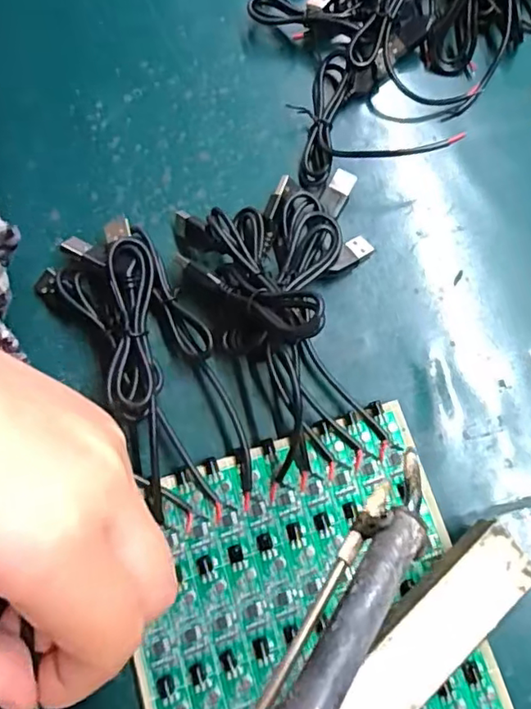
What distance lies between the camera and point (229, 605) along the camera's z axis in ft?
0.860

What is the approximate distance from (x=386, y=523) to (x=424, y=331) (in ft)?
0.434

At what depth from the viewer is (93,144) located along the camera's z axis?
0.301 m

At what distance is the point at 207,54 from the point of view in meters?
0.314

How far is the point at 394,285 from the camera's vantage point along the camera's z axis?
29.0cm

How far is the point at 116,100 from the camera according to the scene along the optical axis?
1.000 feet

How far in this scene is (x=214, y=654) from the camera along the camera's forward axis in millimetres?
259

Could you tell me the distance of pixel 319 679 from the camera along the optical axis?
159 mm

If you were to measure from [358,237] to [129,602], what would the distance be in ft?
0.642

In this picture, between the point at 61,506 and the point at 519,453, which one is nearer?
the point at 61,506

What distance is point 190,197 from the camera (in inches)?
11.72

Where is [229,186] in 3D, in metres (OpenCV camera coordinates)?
(-0.019, -0.094, 0.298)

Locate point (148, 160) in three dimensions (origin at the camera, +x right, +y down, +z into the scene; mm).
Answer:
(-64, -109, 301)

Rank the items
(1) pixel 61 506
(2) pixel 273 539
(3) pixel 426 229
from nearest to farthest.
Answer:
(1) pixel 61 506 → (2) pixel 273 539 → (3) pixel 426 229

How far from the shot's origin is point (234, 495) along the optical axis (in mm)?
267

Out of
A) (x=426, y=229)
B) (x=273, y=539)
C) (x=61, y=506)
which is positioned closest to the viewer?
(x=61, y=506)

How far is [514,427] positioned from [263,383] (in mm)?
125

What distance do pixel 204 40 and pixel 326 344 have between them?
197 millimetres

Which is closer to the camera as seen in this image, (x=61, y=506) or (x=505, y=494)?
(x=61, y=506)

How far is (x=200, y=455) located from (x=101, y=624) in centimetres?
11.7

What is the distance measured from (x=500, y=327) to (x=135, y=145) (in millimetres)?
219

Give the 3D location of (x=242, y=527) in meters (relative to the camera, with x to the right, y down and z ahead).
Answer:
(-0.009, 0.073, 0.266)

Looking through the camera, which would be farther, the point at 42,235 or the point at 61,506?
the point at 42,235
